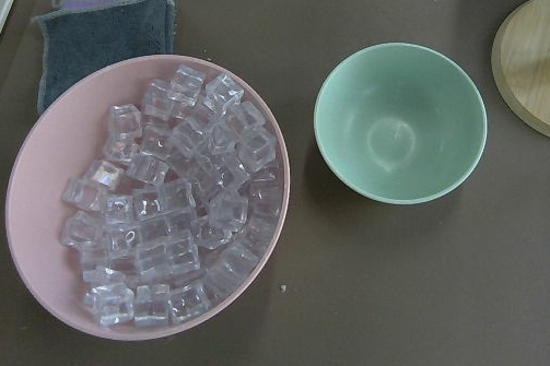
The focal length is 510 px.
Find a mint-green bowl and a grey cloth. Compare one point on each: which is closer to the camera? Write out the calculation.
Mint-green bowl: at (401, 121), depth: about 44.3 cm
Grey cloth: at (95, 33), depth: about 49.3 cm
Depths: 44.3 < 49.3
Answer: mint-green bowl
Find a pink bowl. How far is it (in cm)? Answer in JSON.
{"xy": [66, 138], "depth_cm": 39.1}
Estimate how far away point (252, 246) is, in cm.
34.8
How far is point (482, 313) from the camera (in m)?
0.399
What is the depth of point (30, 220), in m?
0.363
